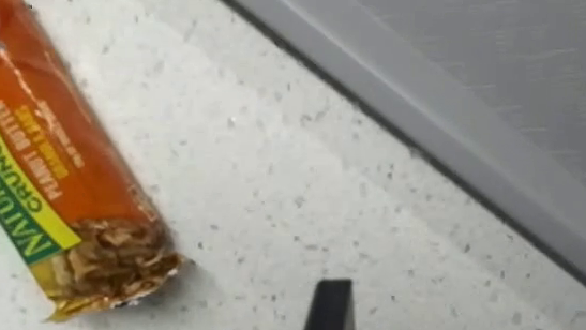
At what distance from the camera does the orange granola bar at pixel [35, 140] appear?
~263 mm.

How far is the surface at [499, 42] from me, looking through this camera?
~242 mm.

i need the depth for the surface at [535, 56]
~240 mm.

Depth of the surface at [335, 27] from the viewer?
~243 mm.

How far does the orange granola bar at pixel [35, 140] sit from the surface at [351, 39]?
~105 mm.

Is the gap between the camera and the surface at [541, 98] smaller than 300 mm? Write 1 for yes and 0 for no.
1

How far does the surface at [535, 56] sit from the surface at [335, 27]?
~63 mm.

